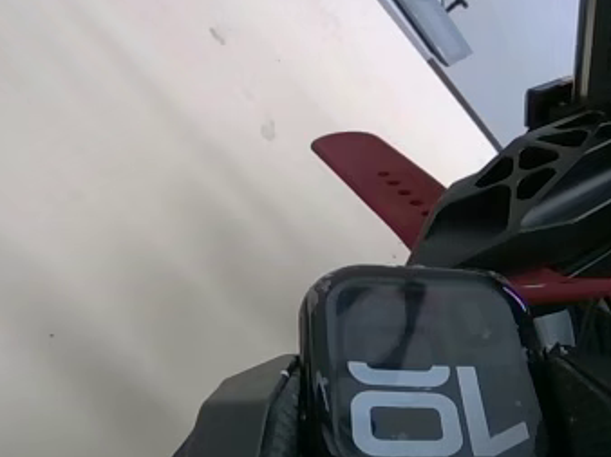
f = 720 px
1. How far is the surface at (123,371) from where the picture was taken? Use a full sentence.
From where the picture was taken, the surface at (123,371) is about 6.6 inches away.
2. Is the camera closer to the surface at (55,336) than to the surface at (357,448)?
nope
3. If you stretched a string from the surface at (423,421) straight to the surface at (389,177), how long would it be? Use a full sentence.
The segment joining the surface at (423,421) and the surface at (389,177) has a length of 3.6 inches.
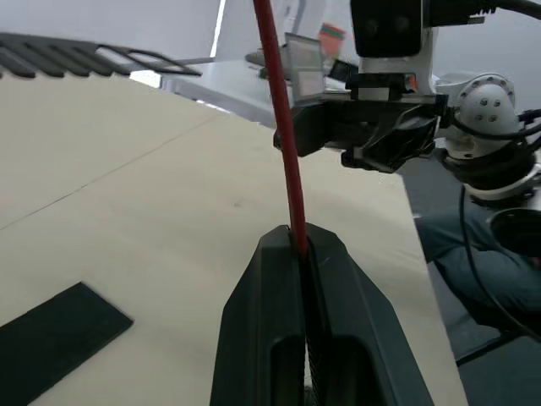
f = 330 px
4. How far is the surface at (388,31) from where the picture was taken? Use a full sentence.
From where the picture was taken, the surface at (388,31) is about 7.6 inches away.
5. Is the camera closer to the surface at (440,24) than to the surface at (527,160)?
yep
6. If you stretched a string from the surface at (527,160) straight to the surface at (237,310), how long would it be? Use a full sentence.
The segment joining the surface at (527,160) and the surface at (237,310) has a length of 13.1 inches.
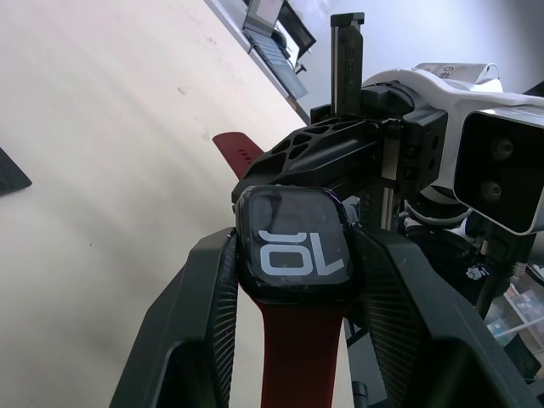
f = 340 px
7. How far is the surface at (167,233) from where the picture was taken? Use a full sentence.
From where the picture was taken, the surface at (167,233) is about 7.5 inches away.
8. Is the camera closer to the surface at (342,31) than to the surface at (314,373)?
nope
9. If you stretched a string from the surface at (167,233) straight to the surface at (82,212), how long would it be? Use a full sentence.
The segment joining the surface at (167,233) and the surface at (82,212) has a length of 1.9 inches.
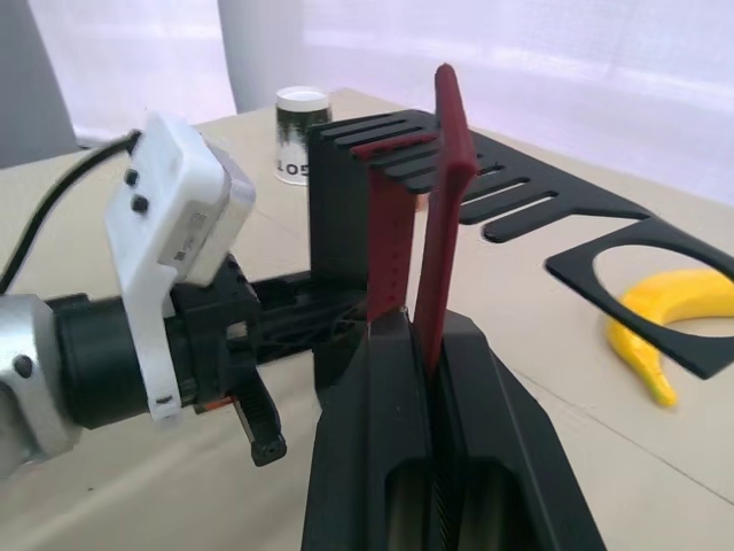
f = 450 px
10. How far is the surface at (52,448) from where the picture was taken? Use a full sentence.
From where the picture was taken, the surface at (52,448) is about 5.9 inches away.
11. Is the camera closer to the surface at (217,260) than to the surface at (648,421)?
yep
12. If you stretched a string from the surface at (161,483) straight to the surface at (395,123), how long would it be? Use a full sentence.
The segment joining the surface at (161,483) and the surface at (395,123) has a length of 8.2 inches.
